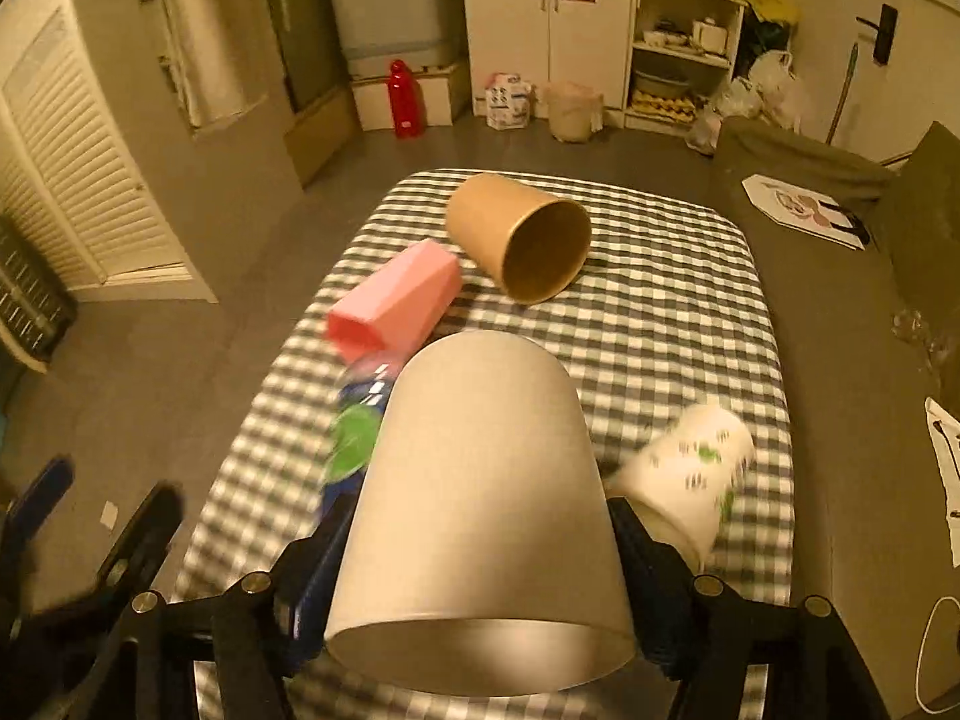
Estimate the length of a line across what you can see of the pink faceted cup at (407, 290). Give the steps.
Real size ≈ 10.8 cm
Edge pixels: (345, 362), (445, 248)
Size in the image = sqrt((445 - 345)^2 + (362 - 248)^2) = 152 px
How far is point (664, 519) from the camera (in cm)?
16.1
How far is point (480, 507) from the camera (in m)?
0.077
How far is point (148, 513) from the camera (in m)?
0.109
